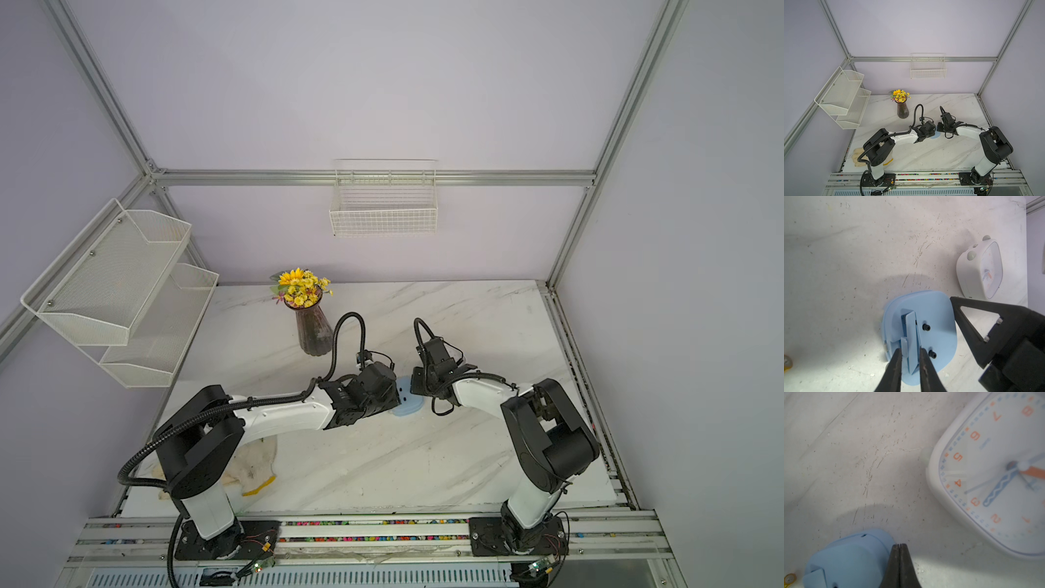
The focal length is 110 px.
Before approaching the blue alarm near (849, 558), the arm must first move 4.2 cm to the left and 0.2 cm down.
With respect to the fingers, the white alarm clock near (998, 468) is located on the right.
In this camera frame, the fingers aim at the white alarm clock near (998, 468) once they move up.
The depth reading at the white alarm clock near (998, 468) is 7.1 cm.
